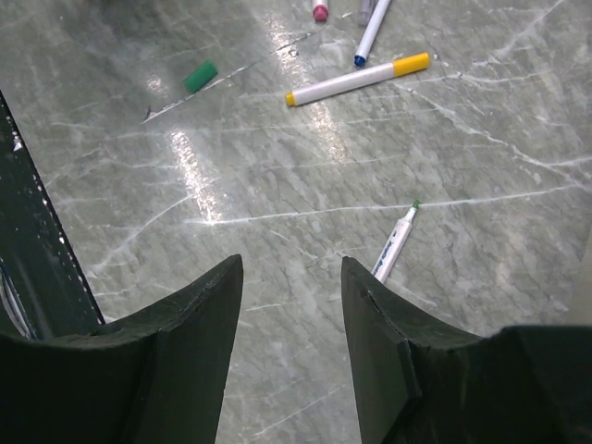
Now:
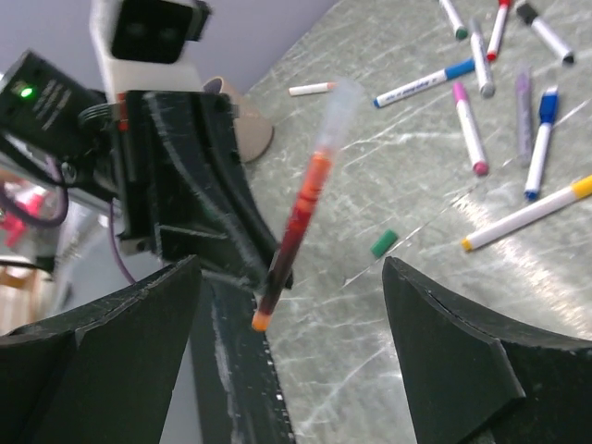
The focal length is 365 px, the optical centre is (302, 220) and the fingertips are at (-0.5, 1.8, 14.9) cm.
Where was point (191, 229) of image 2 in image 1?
out of view
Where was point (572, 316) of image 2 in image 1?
[360, 183]
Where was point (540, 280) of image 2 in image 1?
[346, 147]
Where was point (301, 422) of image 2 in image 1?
[92, 265]
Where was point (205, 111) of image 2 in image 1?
out of view
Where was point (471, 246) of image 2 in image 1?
[294, 102]
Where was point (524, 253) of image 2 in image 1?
[339, 119]
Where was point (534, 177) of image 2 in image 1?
[366, 42]
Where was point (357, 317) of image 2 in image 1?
[162, 159]
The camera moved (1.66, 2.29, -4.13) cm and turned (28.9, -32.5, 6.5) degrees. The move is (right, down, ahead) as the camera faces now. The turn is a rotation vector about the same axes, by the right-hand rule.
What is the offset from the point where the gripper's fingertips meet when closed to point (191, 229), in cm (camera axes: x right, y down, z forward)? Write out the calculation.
Match in image 1: out of view, so can't triangulate
Depth by eye ≈ 21.2 cm
Right of the camera = (x − centre x) × depth ÷ focal length = (191 − 302) × 21.2 ÷ 365 = -6.4 cm
Down from the camera = (y − centre y) × depth ÷ focal length = (229 − 220) × 21.2 ÷ 365 = 0.5 cm
From the fingertips = (right, down, depth) − fingertips = (-6.4, 0.5, 21.2) − (-0.5, 1.8, 14.9) = (-5.9, -1.3, 6.3) cm
Between the fingers? no
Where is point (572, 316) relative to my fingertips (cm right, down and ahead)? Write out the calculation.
Match in image 1: (360, 183)
Lens distortion: small
Without the rotation = (360, 183) rotated by (-28.9, 32.5, -6.5) degrees = (656, 377)
Disparity in x = 656 − 572 = 84 px
Pixels from centre = 656 − 302 = 354 px
Depth = (focal length × move right − pixels from centre × move ahead) ÷ disparity = (365 × 1.66 − 354 × (-4.13)) ÷ 84 = (605.9 − (-1462.02)) ÷ 84 = 2067.92 ÷ 84 = 24.6 cm
Right of the camera ≈ 18.4 cm
Down from the camera ≈ 6.6 cm
From the fingertips = (right, down, depth) − fingertips = (18.4, 6.6, 24.6) − (-0.5, 1.8, 14.9) = (18.9, 4.8, 9.7) cm
Between the fingers? no
